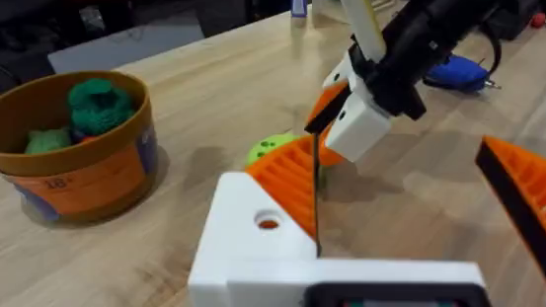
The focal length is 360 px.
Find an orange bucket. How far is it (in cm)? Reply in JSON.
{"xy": [82, 182], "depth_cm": 30.5}
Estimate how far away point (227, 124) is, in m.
0.481
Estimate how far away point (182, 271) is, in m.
0.311
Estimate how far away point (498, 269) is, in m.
0.326
